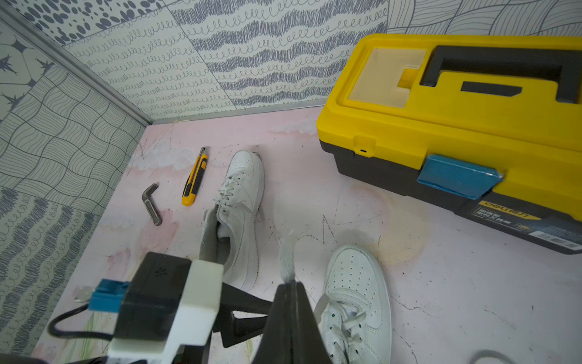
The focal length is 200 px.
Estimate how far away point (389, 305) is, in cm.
28.7
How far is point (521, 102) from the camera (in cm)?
19.8
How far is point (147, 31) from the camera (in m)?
0.46
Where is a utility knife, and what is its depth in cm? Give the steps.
Location: (195, 176)
Opposite edges: (184, 205), (207, 147)
Size in the image = √((207 − 184)² + (205 − 147)²) = 62 px
Actual size ≈ 16.0 cm
Depth = focal length × actual size ÷ size in the image = 200 × 16.0 ÷ 62 = 51.6 cm
